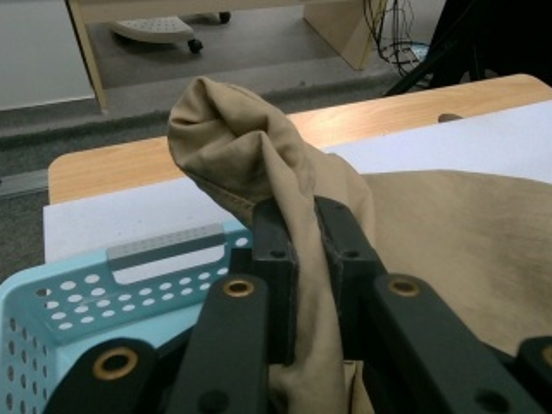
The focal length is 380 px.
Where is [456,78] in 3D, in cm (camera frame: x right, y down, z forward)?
(72.3, -51.7, 153.1)

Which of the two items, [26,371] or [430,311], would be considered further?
[26,371]

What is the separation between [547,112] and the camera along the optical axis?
57.2 centimetres

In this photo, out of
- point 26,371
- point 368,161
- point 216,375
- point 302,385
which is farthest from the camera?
point 368,161

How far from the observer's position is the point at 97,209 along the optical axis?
36.2 cm

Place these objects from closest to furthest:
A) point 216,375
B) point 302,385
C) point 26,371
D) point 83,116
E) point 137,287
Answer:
point 216,375 < point 302,385 < point 26,371 < point 137,287 < point 83,116

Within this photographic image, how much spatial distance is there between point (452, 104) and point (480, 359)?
622 millimetres

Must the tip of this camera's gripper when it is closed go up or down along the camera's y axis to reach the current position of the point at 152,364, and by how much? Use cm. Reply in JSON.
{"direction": "down", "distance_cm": 1.7}

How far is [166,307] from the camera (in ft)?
0.98

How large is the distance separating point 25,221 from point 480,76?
1.65m

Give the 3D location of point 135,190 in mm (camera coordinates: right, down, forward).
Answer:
(-146, -17, 382)

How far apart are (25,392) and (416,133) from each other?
48.8 cm

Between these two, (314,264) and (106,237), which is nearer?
(314,264)

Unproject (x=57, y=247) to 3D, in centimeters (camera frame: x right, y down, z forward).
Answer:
(-19.7, 3.7, 32.8)

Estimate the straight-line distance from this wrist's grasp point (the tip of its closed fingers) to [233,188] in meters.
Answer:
0.02

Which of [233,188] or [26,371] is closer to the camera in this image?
[233,188]

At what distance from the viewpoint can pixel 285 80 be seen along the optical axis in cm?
165.7

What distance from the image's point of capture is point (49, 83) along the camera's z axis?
122.4 cm

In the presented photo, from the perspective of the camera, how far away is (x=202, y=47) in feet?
5.70

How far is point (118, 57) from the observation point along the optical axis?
1627 mm

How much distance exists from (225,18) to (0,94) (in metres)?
1.15

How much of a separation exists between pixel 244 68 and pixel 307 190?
1.70 metres

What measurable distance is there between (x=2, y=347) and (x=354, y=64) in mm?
1827

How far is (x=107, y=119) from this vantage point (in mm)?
1360

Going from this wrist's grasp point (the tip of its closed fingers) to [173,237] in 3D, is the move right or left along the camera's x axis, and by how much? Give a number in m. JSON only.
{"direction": "left", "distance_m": 0.076}

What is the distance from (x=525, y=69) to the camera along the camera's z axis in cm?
134.3

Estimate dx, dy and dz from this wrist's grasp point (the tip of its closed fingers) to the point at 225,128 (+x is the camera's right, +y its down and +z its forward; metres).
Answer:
(-0.021, -0.033, 0.008)
